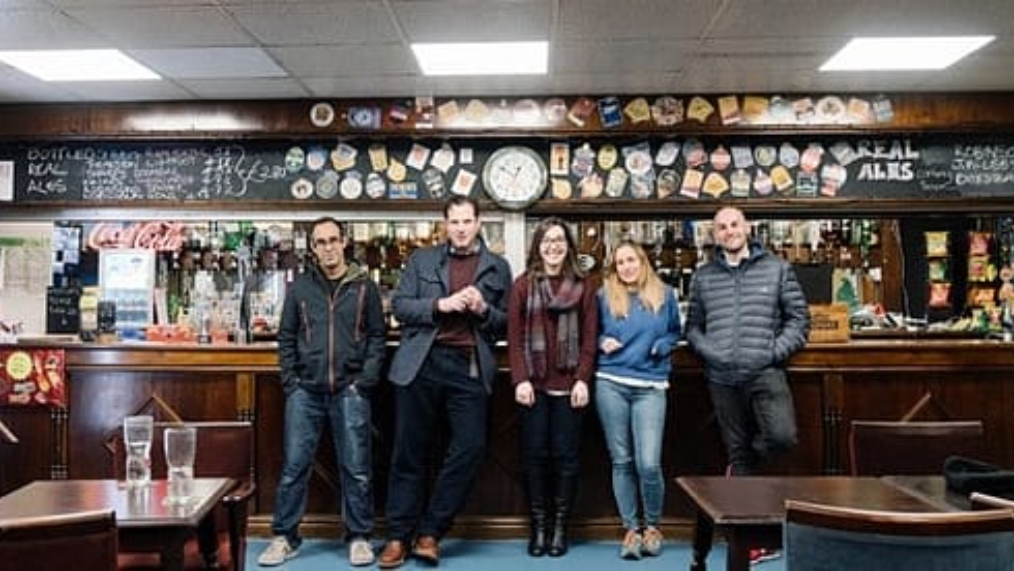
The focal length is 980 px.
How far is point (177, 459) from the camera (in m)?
2.658
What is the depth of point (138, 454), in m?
2.656
